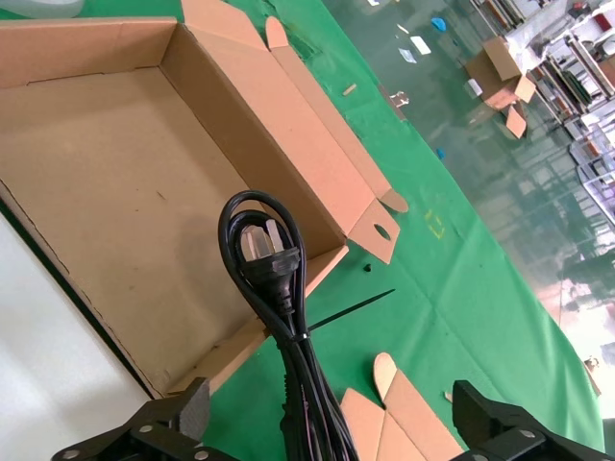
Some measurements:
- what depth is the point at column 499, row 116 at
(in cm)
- 439.7 cm
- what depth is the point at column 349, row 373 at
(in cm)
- 33.6 cm
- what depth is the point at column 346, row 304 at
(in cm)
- 37.1 cm
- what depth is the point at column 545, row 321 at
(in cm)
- 65.2 cm
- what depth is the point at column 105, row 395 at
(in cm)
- 21.4 cm
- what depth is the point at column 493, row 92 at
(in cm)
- 388.0 cm
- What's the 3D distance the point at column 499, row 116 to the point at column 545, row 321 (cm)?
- 443.3 cm
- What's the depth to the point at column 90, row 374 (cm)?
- 21.4 cm
